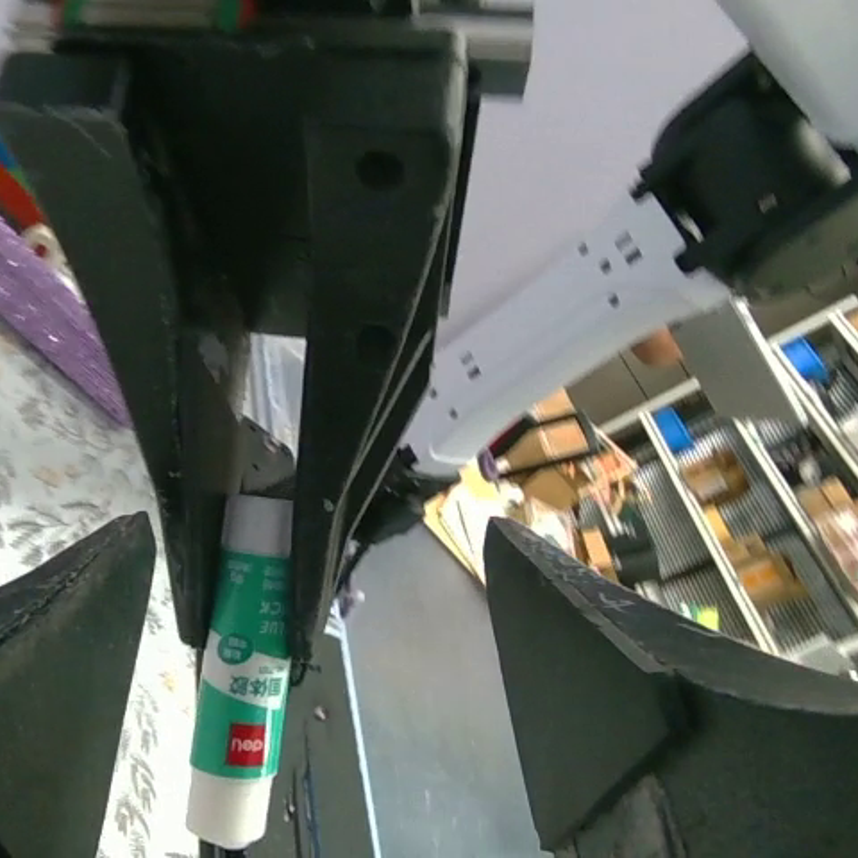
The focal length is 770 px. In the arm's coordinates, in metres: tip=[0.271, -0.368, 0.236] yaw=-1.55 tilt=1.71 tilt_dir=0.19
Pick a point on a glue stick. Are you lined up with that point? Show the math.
Glue stick: at (245, 665)
Where the gripper would land if lowered vertically: (189, 609)
Gap right in the image ~ 0.016 m
Gap up in the image ~ -0.006 m
Image right, in the arm's axes = (cos(yaw), sin(yaw)) = (cos(-1.55), sin(-1.55)) = (0.021, -1.000)
Image up, in the arm's axes = (-sin(yaw), cos(yaw)) = (1.000, 0.021)
Move = gap right * image right + gap up * image up = 0.016 * (0.021, -1.000) + (-0.006) * (1.000, 0.021) = (-0.006, -0.016) m
Goal = tip + move = (0.271, -0.368) + (-0.006, -0.016) = (0.265, -0.384) m
Distance to move = sqrt((-0.006)**2 + (-0.016)**2) = 0.017 m
Lined up (within 0.02 m)? 0.017 < 0.02, so yes
